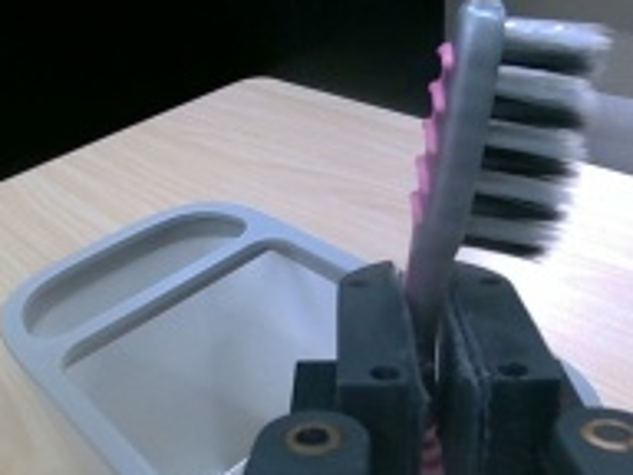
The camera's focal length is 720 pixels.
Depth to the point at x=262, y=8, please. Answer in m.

1.267

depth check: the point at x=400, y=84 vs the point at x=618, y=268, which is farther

point at x=400, y=84

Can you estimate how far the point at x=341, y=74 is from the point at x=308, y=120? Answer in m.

0.815

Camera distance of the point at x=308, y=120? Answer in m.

0.572

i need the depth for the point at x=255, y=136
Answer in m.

0.558

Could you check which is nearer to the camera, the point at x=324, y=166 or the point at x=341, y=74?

point at x=324, y=166

